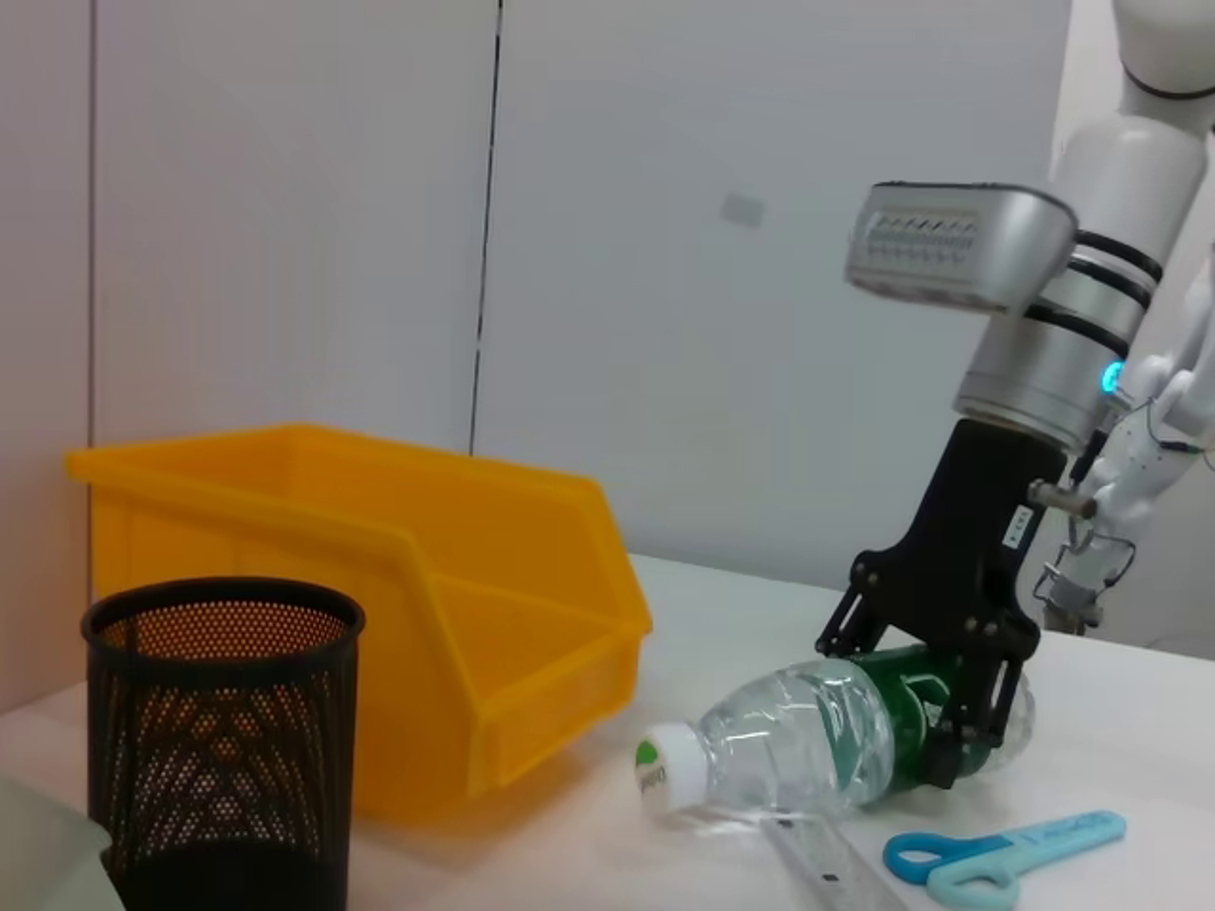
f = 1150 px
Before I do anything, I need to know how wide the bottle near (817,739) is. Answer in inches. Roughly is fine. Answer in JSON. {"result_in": 2}
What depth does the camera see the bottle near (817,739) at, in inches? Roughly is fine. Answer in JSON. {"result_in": 18}
